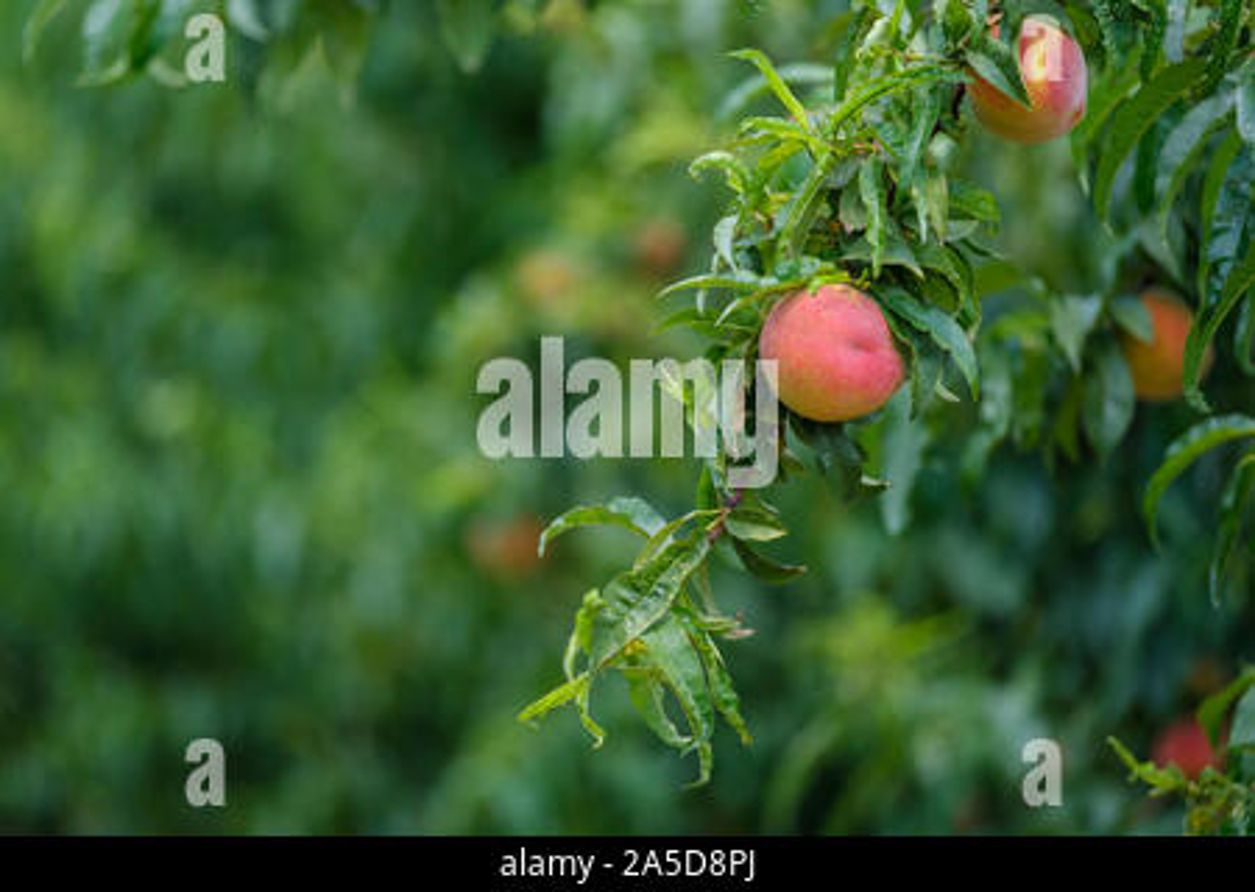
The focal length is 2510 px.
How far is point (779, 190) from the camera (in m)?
1.273
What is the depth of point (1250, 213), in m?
1.324
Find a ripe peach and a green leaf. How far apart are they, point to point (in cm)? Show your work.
Ripe peach: at (832, 355), depth ≈ 120.4 cm
Green leaf: at (684, 684), depth ≈ 120.1 cm
Offset across the image ≈ 17.3 cm
Depth offset = 120.4 − 120.1 = 0.3 cm
Straight-line distance = √(offset across the image² + depth offset²) = √(17.3² + 0.3²) = 17.3 cm
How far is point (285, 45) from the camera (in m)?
1.638
